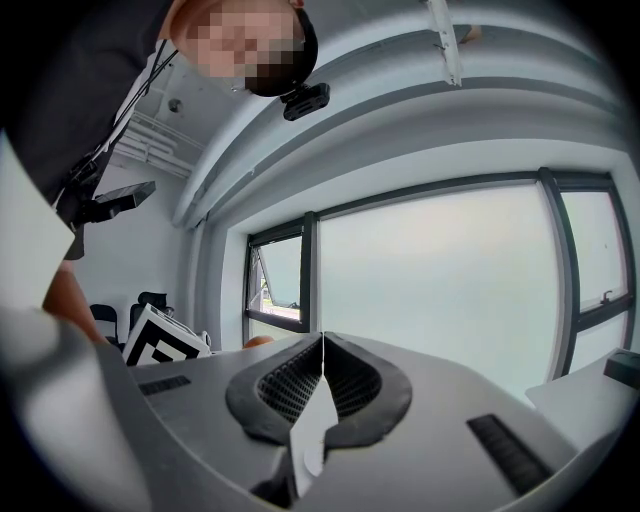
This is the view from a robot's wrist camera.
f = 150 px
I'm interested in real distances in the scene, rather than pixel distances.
What's the straight distance from pixel (260, 177) over to pixel (353, 287)?
Answer: I get 104.8 cm.
How far from the camera would you say pixel (353, 287) is?
Answer: 95.8 cm from the camera.
Under 100 cm from the camera, pixel (188, 259)?
Answer: No.
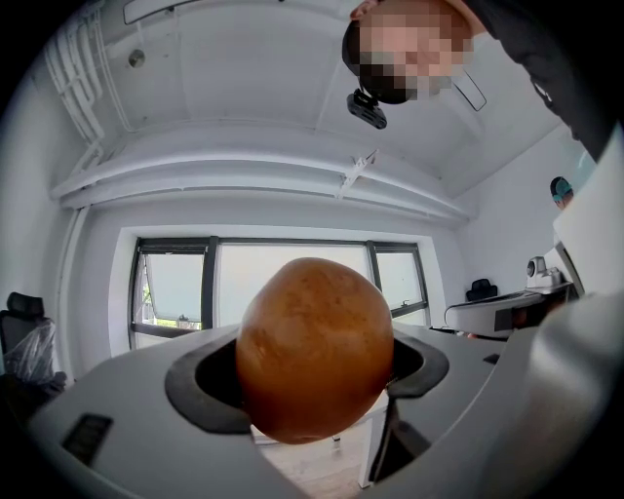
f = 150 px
What's the straight distance from pixel (319, 190) over to pixel (326, 136)?
Answer: I get 102.3 cm.
How far from the camera would you say pixel (246, 233) is?
Answer: 121.6 cm from the camera.
Under 80 cm from the camera, pixel (266, 126)?
Answer: No.
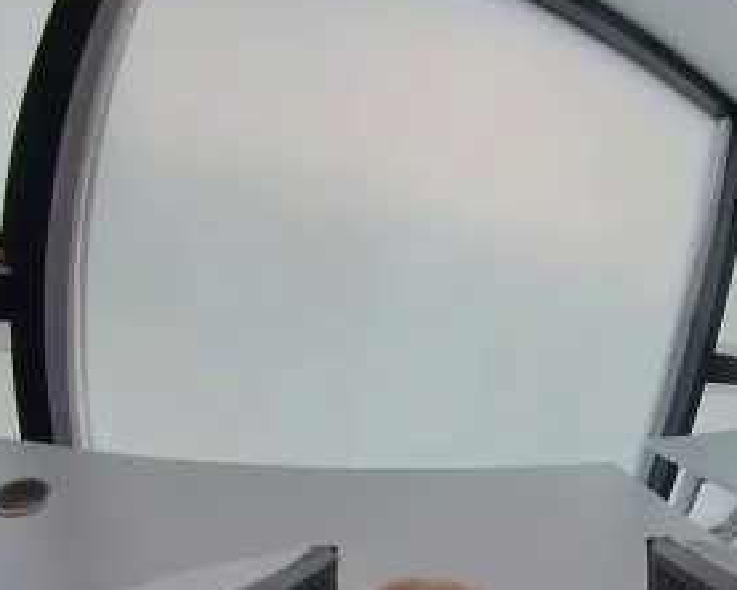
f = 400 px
What's the straight distance from pixel (440, 540) over to pixel (134, 522)?
Answer: I get 31.6 cm.
How far from the camera would you say pixel (134, 522) is?
Answer: 36.4 cm from the camera.
Under 120 cm from the camera, pixel (435, 120)?
Answer: Yes.
